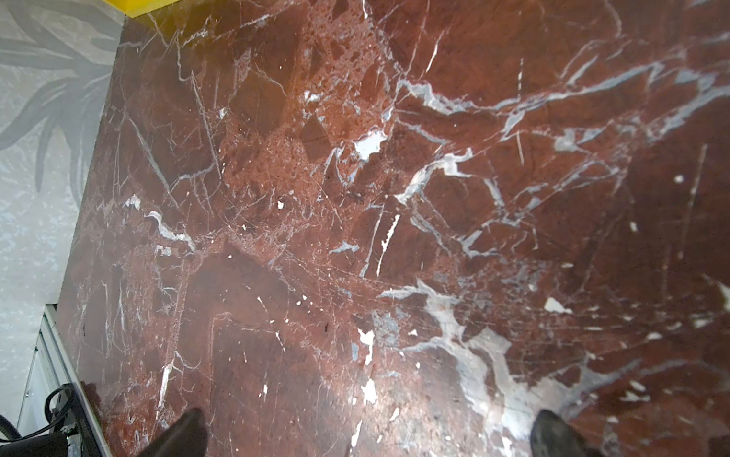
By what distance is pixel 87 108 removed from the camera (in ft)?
1.805

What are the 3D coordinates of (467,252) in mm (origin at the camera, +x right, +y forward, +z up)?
(46, 145, -10)

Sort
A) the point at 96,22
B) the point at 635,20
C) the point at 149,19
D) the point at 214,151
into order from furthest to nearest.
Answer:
the point at 96,22
the point at 149,19
the point at 214,151
the point at 635,20

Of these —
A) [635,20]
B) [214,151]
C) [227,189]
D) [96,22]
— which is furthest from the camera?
[96,22]

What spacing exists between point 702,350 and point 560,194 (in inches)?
2.41

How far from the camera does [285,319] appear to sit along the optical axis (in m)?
0.207

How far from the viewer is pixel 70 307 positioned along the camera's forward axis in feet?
1.578

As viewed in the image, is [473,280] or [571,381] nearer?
[571,381]

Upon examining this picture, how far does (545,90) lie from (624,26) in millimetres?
31

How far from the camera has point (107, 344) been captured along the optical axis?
0.376 meters

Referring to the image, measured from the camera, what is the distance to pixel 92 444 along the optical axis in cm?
34.7

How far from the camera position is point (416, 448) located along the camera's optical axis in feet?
0.475

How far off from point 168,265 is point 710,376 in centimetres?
36.5

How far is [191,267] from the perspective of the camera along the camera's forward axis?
0.286 m

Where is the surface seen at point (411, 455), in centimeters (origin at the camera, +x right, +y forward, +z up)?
(2.1, 14.5, -9.7)

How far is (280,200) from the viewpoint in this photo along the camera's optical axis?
0.226m

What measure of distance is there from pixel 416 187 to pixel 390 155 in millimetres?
25

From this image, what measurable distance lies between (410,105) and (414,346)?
11.6cm

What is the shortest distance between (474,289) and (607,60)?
97 mm

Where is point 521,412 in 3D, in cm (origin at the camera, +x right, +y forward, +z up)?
(6.0, 12.3, -6.6)

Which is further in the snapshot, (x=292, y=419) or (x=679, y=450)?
(x=292, y=419)

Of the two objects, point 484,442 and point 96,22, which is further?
point 96,22

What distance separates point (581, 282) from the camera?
11.8 centimetres
